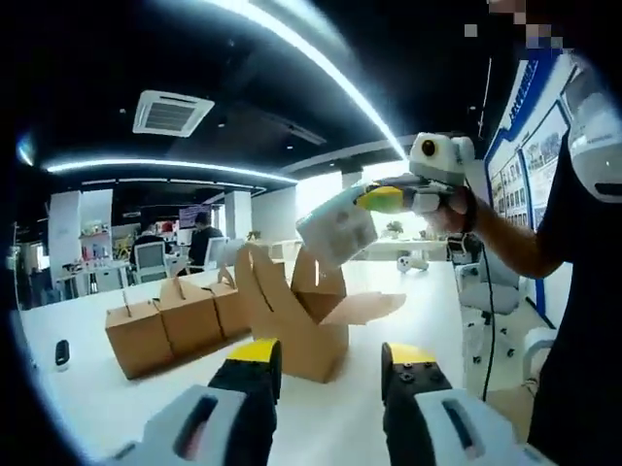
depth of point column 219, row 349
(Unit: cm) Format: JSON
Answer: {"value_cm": 27.3}
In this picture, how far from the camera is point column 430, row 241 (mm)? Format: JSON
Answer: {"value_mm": 2316}
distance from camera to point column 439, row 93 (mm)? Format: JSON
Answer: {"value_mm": 1861}
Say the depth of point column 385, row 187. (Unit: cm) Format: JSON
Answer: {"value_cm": 20.5}
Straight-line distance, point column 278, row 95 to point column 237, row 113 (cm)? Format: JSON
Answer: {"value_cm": 63.3}
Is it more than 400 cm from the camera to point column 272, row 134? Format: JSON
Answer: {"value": false}
